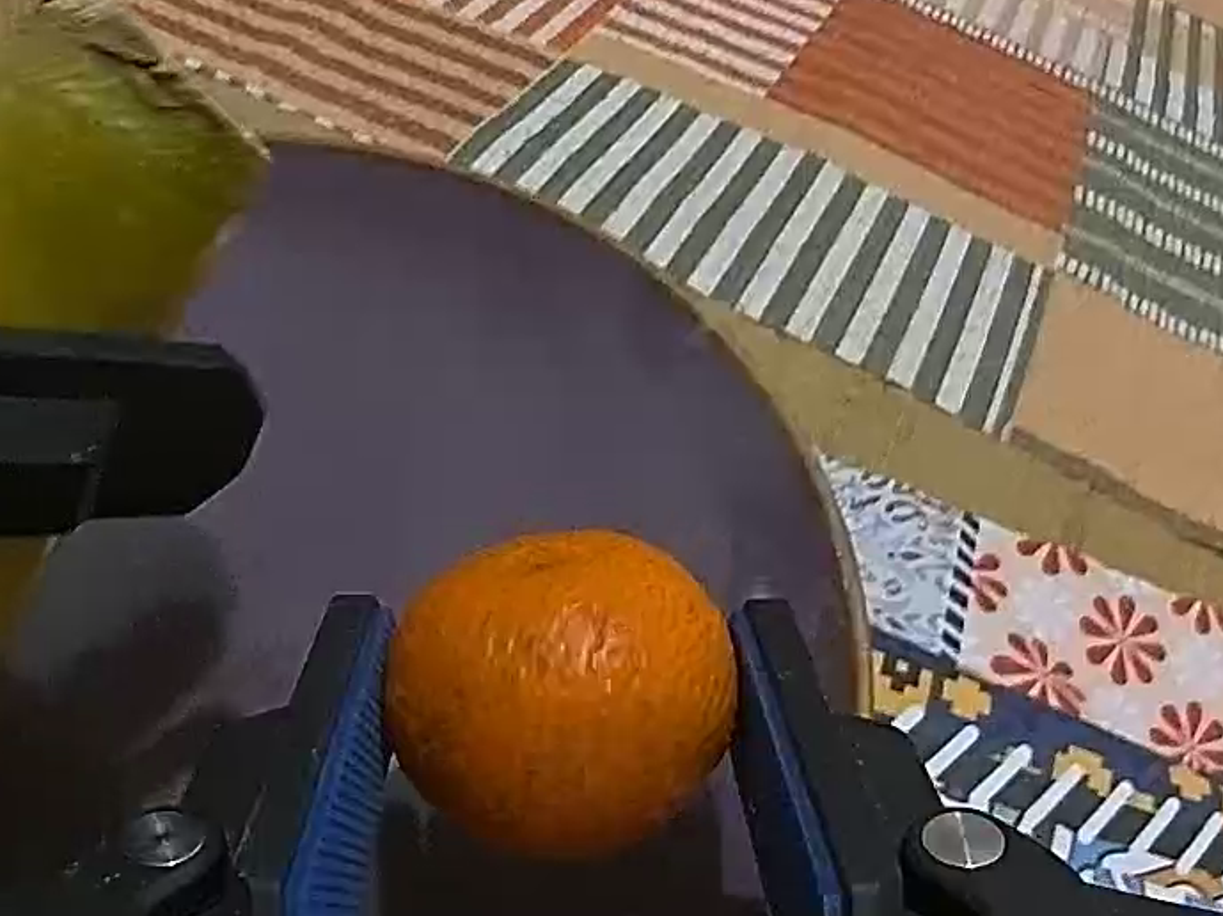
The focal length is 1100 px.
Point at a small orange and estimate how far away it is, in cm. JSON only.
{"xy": [558, 677], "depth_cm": 9.8}
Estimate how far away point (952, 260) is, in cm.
52.2
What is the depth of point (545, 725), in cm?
9.7
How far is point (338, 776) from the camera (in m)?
0.087
